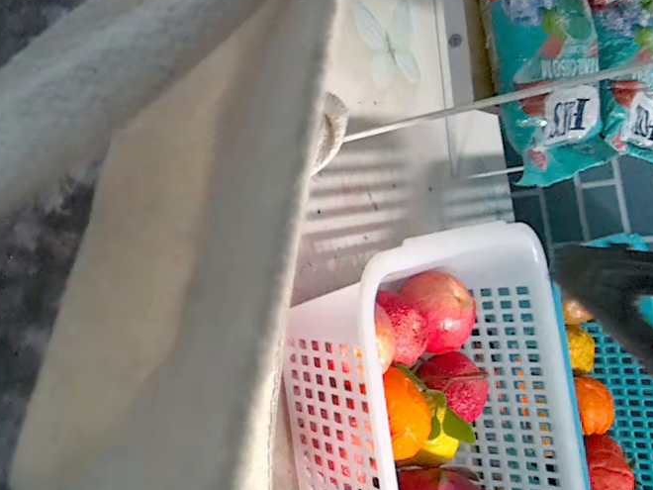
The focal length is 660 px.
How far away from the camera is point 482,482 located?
64.7 centimetres

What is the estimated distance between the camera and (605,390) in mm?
802

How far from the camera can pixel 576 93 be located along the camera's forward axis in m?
0.474

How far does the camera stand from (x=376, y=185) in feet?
2.142

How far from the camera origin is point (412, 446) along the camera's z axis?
543 mm

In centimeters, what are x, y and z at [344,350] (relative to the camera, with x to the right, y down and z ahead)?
(0.6, 6.0, 43.8)

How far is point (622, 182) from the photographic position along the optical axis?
832mm

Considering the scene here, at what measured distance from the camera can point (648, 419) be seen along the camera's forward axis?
812 mm

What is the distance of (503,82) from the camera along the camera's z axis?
0.439m

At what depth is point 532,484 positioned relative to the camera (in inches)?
24.97
